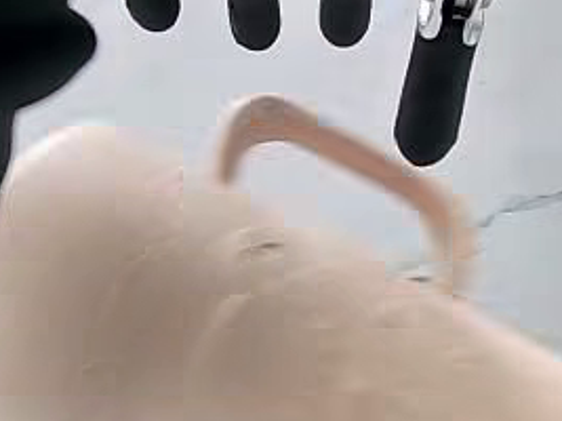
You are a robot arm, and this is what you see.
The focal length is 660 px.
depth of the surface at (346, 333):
12.4 cm
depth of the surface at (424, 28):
13.1 cm
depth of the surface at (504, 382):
12.3 cm
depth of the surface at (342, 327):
12.5 cm
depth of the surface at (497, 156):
67.5 cm
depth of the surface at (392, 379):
12.1 cm
